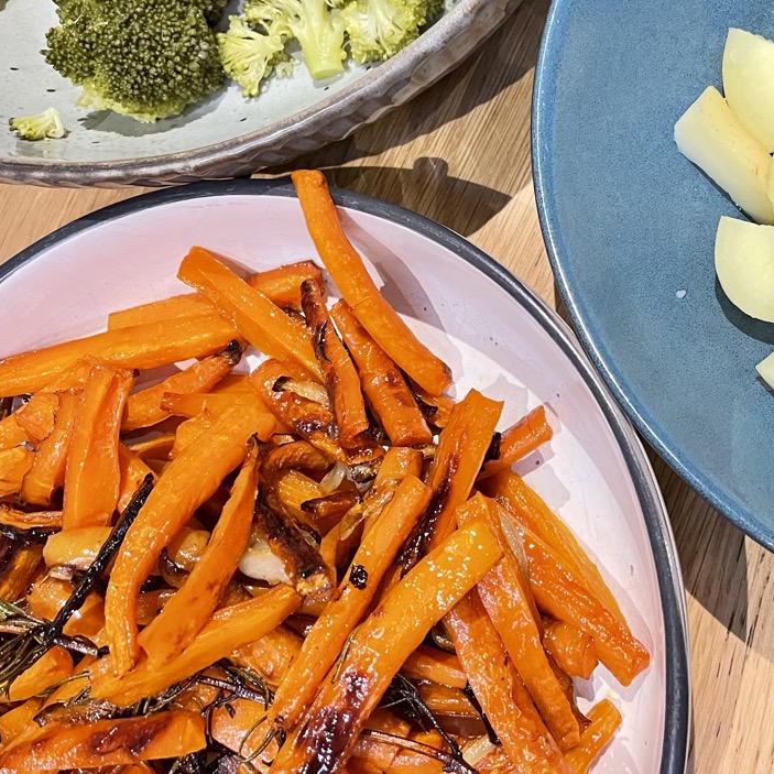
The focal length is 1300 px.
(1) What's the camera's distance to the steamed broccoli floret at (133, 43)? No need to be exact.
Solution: ~16 inches
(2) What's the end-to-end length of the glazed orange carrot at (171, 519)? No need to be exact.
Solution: ~3 inches
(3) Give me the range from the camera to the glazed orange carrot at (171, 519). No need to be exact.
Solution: ~15 inches
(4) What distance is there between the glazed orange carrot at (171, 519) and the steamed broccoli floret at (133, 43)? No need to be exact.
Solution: ~6 inches
